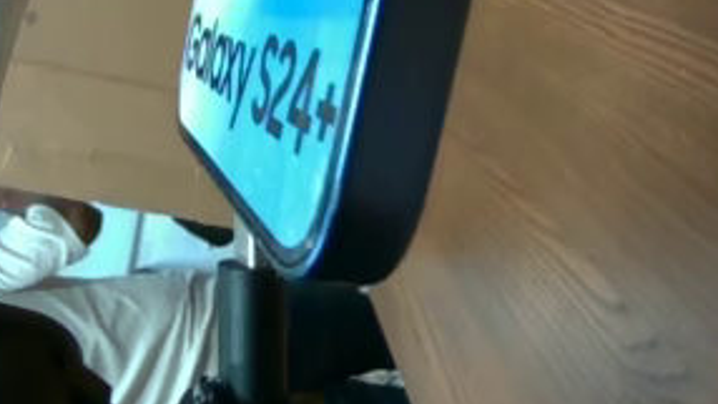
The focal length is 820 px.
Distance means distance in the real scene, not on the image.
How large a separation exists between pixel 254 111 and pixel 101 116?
33.22 inches

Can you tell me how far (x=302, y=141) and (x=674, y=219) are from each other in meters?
0.450

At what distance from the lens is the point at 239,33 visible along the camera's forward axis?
0.090m

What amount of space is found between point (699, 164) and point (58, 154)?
2.186 ft

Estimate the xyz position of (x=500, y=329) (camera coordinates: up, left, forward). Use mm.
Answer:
(-100, -110, 671)

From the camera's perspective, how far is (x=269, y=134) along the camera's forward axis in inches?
2.94

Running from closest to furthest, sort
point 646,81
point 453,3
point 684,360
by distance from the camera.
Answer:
point 453,3
point 684,360
point 646,81

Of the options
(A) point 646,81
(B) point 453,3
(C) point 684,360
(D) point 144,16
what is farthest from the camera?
(D) point 144,16

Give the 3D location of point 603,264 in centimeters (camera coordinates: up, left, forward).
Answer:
(-3.9, -15.4, 54.3)

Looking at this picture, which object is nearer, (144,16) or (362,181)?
(362,181)

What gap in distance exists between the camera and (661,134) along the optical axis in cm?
50.1

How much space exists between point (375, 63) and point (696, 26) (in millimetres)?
476

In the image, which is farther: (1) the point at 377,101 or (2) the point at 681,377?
(2) the point at 681,377

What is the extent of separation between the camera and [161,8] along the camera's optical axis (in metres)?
0.843

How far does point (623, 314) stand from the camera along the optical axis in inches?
20.29

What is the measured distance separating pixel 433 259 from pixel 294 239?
2.567ft

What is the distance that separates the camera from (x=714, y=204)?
449 millimetres

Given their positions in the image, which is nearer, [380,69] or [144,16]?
[380,69]

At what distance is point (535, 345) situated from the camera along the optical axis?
613 millimetres

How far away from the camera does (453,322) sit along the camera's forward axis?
77.0 centimetres

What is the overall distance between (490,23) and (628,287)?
0.344 m

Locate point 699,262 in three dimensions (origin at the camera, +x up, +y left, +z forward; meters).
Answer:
(-0.031, -0.179, 0.457)

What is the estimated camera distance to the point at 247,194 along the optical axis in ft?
0.262
